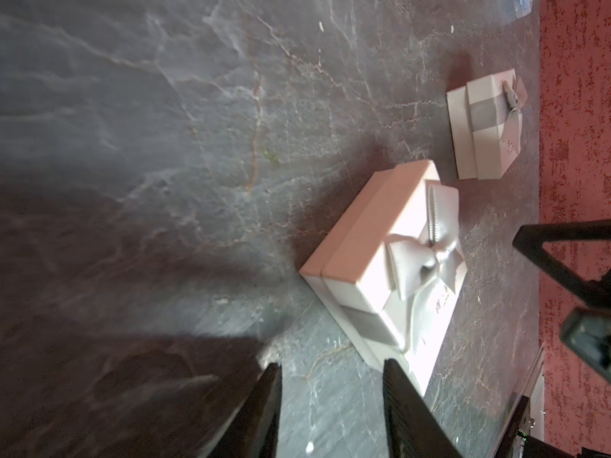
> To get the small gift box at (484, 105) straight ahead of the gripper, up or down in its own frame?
Up
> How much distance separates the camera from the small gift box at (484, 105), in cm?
About 20.2 centimetres
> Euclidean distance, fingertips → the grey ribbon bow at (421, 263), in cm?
About 5.1 centimetres
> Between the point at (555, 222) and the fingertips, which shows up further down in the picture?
The fingertips
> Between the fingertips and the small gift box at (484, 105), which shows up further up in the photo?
The small gift box at (484, 105)
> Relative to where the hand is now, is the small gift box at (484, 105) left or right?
Right
